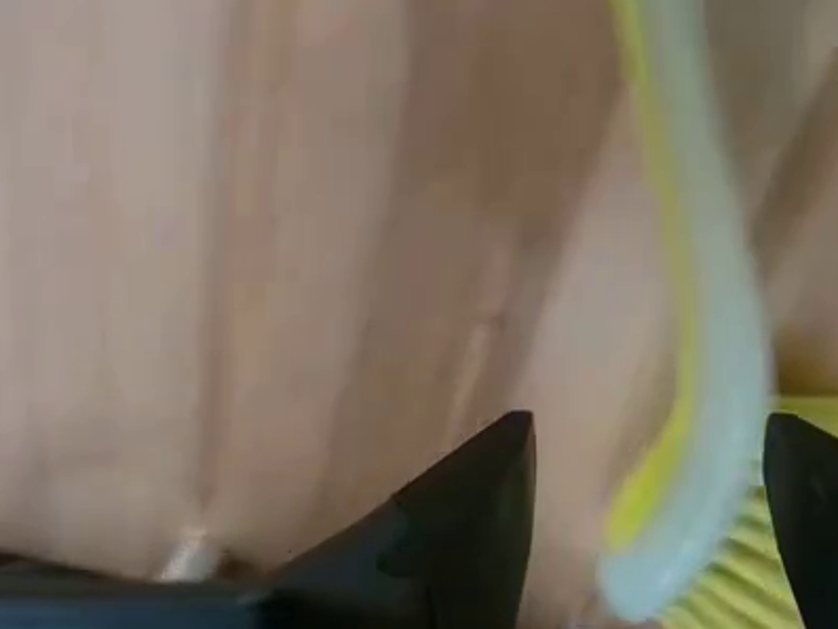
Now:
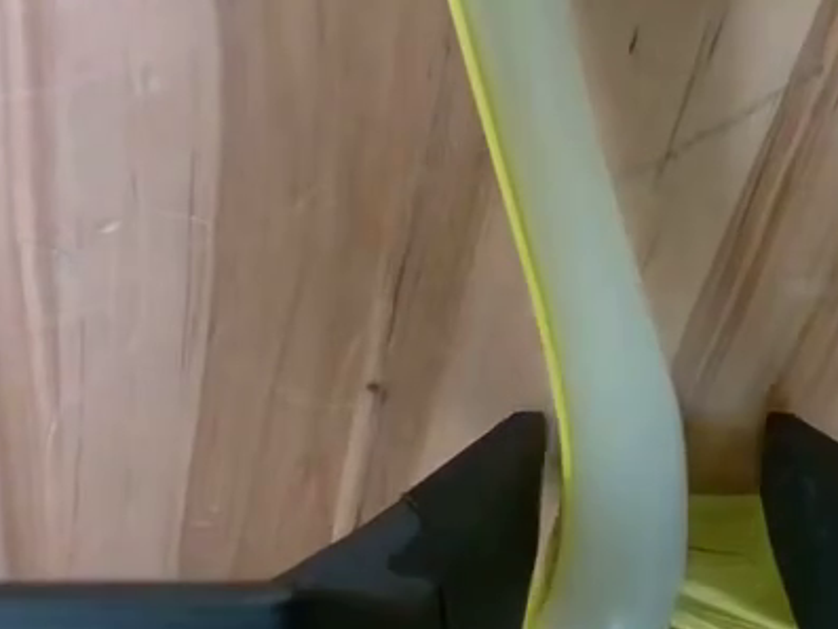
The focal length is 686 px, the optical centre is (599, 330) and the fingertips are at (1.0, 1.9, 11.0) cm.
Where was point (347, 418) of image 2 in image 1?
[466, 344]
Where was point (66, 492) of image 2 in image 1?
[253, 394]
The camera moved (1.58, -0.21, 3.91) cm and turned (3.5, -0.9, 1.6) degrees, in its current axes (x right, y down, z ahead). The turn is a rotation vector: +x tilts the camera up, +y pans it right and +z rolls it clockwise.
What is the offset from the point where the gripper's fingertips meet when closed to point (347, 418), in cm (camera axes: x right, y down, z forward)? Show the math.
Same point in image 1: (466, 344)
Lens distortion: small
Corrected for the turn = (466, 344) rotated by (-3.5, 0.9, -1.6) degrees = (478, 389)
Shift in x = 478 - 347 = 131 px
Pixels from centre = 478 - 599 = -121 px
Depth = (focal length * move right - pixels from centre * move ahead) / shift = (686 * 1.58 - (-121) * 3.91) / 131 = (1083.88 - (-473.11)) / 131 = 1556.99 / 131 = 11.9 cm
Right of the camera = (x - centre x) * depth / focal length = (347 - 599) * 11.9 / 686 = -4.4 cm
Down from the camera = (y - centre y) * depth / focal length = (418 - 330) * 11.9 / 686 = 1.5 cm
From the fingertips = (right, down, depth) - fingertips = (-4.4, 1.5, 11.9) - (1.0, 1.9, 11.0) = (-5.4, -0.4, 0.9) cm
Is that point where the fingertips would close? no
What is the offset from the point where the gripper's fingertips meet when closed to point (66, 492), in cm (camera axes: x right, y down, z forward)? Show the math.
Same point in image 1: (253, 394)
Lens distortion: small
Corrected for the turn = (253, 394) rotated by (-3.5, 0.9, -1.6) degrees = (266, 445)
Shift in x = 266 - 66 = 200 px
Pixels from centre = 266 - 599 = -333 px
Depth = (focal length * move right - pixels from centre * move ahead) / shift = (686 * 1.58 - (-333) * 3.91) / 200 = (1083.88 - (-1302.03)) / 200 = 2385.91 / 200 = 11.9 cm
Right of the camera ~ -9.4 cm
Down from the camera ~ 2.9 cm
From the fingertips = (right, down, depth) - fingertips = (-9.4, 2.9, 11.9) - (1.0, 1.9, 11.0) = (-10.4, 1.0, 0.9) cm
Is that point where the fingertips would close? no
